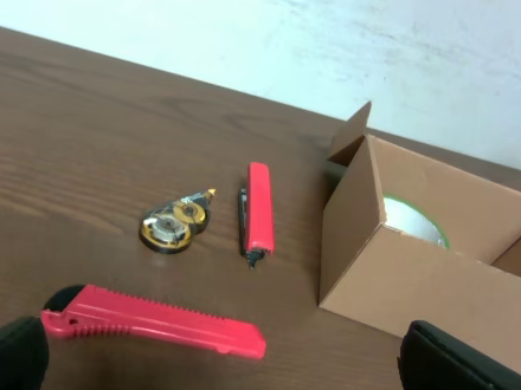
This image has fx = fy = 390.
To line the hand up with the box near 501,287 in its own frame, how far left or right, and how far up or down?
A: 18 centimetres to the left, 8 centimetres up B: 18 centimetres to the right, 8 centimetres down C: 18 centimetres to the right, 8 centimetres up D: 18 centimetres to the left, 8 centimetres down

B

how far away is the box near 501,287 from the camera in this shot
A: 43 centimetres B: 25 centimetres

B

